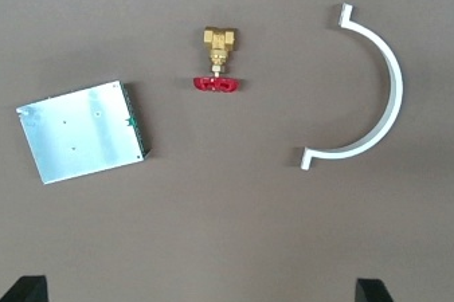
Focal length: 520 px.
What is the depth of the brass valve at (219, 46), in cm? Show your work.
Physical size ~ 5.3 cm
Endpoints: (219, 28), (219, 75)
Size in the image = 75 - 28 = 47 px
Depth = focal length * physical size / size in the image = 520 * 5.3 / 47 = 58.6 cm
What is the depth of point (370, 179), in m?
0.64
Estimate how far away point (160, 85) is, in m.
0.63
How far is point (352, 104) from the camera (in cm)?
62.3
